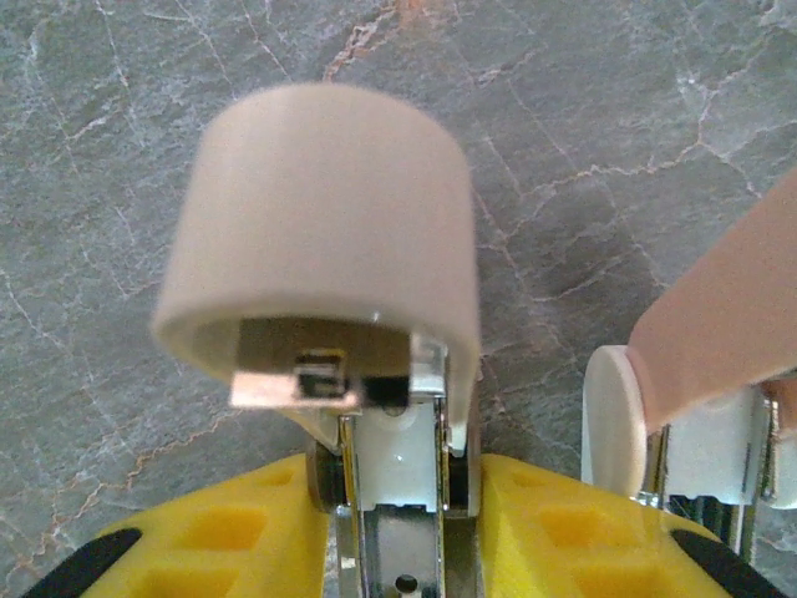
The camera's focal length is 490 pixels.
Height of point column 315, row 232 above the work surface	5.0cm
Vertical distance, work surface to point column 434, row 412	1.7cm
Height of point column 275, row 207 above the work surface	4.9cm
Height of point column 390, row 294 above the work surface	5.1cm
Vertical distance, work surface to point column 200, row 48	0.0cm
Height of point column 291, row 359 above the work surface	4.7cm
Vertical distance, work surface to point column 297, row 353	4.7cm
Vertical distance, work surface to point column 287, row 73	0.0cm
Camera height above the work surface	9.6cm
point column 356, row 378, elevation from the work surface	4.7cm
